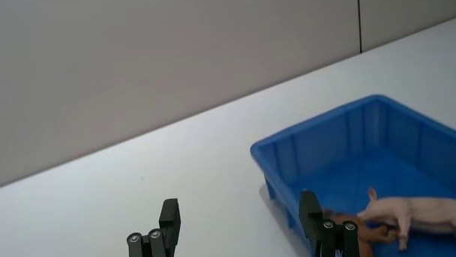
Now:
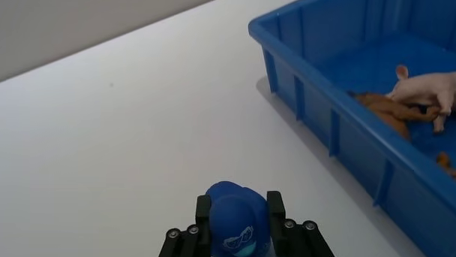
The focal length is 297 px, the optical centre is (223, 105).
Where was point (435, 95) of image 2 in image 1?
[396, 218]
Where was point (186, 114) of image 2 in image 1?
[199, 214]
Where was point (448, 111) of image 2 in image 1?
[405, 235]
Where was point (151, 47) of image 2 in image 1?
[175, 146]
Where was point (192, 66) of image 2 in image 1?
[207, 167]
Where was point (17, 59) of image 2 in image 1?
[64, 150]
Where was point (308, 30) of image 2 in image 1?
[299, 150]
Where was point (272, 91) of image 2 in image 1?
[271, 198]
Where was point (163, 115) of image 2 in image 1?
[181, 214]
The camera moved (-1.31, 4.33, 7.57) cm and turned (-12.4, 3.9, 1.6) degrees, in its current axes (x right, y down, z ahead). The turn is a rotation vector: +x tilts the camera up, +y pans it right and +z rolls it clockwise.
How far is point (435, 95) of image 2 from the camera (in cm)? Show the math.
In image 1: (396, 218)
Lens distortion: small
Corrected for the turn = (396, 218) rotated by (12.4, -3.9, -1.6) degrees = (364, 142)
Parallax in x = 364 - 435 = -71 px
Pixels from centre = 364 - 223 = 141 px
Depth = (focal length * move right - pixels from centre * move ahead) / parallax = (297 * (-1.31) - 141 * 7.57) / (-71) = (-389.07 - 1067.37) / (-71) = -1456.44 / (-71) = 20.5 cm
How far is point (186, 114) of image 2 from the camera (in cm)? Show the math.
In image 1: (199, 214)
Lens distortion: small
Corrected for the turn = (199, 214) rotated by (12.4, -3.9, -1.6) degrees = (182, 147)
Parallax in y = 147 - 114 = 33 px
Pixels from centre = 147 - 105 = 42 px
Depth = (focal length * move down - pixels from centre * move ahead) / parallax = (297 * 4.33 - 42 * 7.57) / 33 = (1286.01 - 317.94) / 33 = 968.07 / 33 = 29.3 cm
